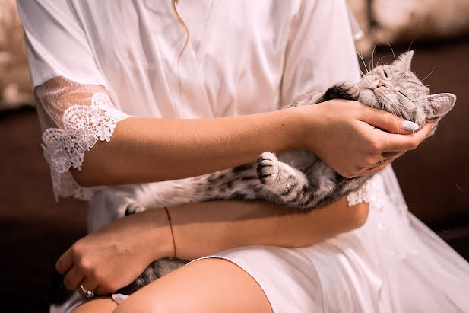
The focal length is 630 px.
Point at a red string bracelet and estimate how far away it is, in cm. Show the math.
Pixel: (171, 228)
Edge pixels: (165, 206), (175, 258)
Apparent size = √((175 − 165)² + (258 − 206)²) = 53 px
Physical size ≈ 6.0 cm
Depth = focal length × physical size ÷ apparent size = 630 × 6.0 ÷ 53 = 71.3 cm
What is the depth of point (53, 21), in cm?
68.9
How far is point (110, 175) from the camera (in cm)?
70.1
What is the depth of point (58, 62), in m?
0.691
